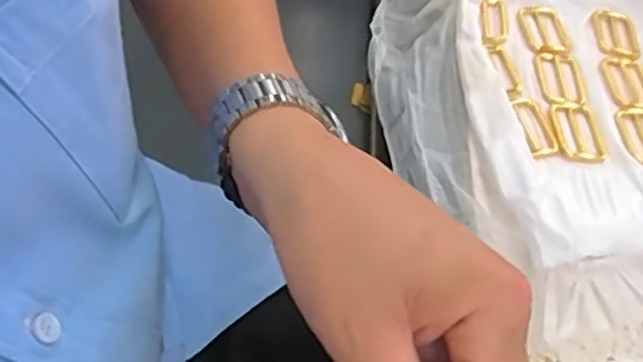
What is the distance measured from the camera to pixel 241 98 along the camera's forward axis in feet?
0.93

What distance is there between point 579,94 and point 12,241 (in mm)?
355

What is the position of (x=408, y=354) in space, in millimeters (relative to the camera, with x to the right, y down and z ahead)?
(29, 58, 227)

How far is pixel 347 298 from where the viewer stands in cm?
22.5

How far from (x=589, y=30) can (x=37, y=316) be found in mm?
413

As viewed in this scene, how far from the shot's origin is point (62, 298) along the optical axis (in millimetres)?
254

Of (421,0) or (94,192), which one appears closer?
(94,192)

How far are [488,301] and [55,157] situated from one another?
0.15m

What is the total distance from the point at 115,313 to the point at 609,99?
0.34 m

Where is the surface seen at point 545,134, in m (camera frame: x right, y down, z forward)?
(0.140, -0.029, 0.417)

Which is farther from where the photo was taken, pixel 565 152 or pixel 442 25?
pixel 442 25

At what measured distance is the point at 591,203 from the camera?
0.39 meters

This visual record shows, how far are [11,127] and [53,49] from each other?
28 millimetres

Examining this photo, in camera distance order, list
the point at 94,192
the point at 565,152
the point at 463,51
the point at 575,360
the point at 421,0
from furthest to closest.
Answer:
the point at 421,0 → the point at 463,51 → the point at 565,152 → the point at 575,360 → the point at 94,192

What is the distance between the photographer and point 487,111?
410 mm

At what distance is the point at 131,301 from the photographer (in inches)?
10.93

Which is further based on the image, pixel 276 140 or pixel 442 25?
pixel 442 25

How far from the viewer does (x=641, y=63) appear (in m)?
0.47

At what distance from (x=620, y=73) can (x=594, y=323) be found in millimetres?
209

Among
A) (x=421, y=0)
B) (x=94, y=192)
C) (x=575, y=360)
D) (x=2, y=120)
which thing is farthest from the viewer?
(x=421, y=0)

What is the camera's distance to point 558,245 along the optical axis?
33.1 centimetres

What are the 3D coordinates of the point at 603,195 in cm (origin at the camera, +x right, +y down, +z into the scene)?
(16.6, 0.9, 39.5)

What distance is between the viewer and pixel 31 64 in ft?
0.70
